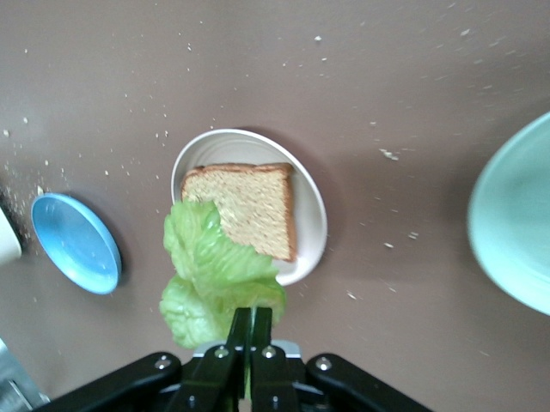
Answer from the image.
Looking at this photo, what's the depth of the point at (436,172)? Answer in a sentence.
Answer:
From where the picture was taken, the point at (436,172) is about 297 millimeters away.
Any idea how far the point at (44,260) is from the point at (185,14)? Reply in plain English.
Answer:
Straight-line distance, the point at (44,260) to the point at (185,14): 625 millimeters.
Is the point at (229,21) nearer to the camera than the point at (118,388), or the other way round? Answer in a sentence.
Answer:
Looking at the point at (118,388) and the point at (229,21), the camera sits closer to the point at (118,388).
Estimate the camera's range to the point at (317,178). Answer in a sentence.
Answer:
Along the camera's viewing axis, the point at (317,178) is 350 millimeters out.
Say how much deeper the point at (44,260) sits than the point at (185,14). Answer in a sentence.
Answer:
The front-to-back separation from the point at (185,14) back to the point at (44,260) is 368 millimeters.
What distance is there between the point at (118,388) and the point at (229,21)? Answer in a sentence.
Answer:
A string stretched from the point at (118,388) to the point at (229,21) would measure 317 millimeters.
